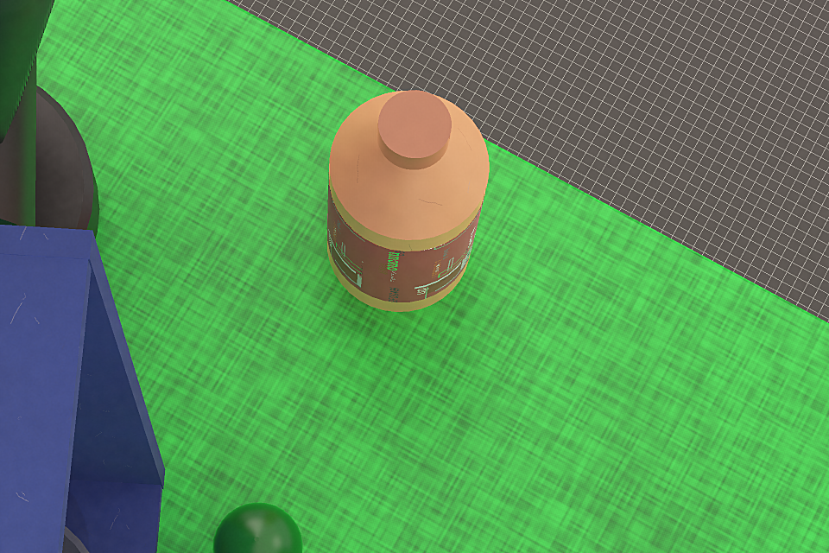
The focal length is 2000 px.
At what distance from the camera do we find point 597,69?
65.32 inches

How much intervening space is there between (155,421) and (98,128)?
0.487 feet

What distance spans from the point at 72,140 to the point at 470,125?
194 millimetres

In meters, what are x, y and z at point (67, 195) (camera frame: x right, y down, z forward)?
(-0.159, -0.037, 0.916)

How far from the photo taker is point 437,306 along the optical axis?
37.22 inches

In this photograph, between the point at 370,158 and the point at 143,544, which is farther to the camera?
the point at 143,544

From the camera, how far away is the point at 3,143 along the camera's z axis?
80.6 centimetres

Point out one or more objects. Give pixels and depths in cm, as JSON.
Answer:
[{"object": "bottle", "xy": [404, 199], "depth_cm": 83.4}]

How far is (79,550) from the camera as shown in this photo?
868 millimetres

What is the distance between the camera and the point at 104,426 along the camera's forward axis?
0.80 meters

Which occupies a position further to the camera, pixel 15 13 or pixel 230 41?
pixel 230 41

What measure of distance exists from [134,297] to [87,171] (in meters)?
0.06

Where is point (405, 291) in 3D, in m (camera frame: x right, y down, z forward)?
(-0.004, 0.007, 0.914)

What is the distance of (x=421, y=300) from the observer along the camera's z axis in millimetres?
931

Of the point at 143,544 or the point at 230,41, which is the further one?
the point at 230,41

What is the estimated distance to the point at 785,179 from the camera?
1637mm

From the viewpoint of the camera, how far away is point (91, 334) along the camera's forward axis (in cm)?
67.7

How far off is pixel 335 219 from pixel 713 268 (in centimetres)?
19.6
